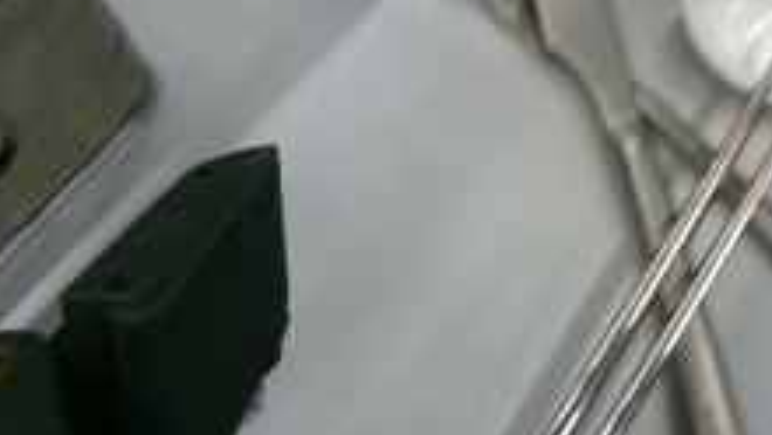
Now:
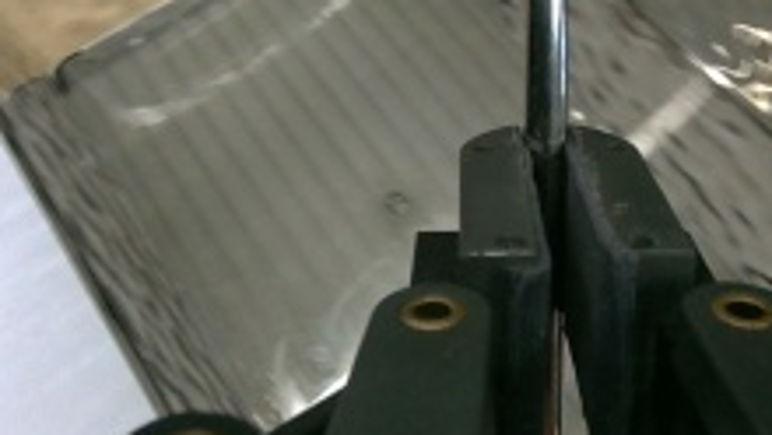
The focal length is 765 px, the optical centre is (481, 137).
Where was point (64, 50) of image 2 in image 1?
out of view
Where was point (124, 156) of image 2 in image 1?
out of view
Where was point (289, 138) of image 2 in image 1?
out of view
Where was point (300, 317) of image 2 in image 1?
out of view
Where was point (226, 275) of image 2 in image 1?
out of view
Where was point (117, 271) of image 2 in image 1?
out of view
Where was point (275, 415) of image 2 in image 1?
out of view
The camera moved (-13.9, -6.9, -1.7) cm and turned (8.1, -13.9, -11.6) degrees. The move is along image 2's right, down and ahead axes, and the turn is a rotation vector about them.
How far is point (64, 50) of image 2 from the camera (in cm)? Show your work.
Match in image 1: out of view, so can't triangulate
Depth ≈ 28.8 cm
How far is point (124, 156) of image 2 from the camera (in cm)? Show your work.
Match in image 1: out of view, so can't triangulate
Depth ≈ 27.2 cm
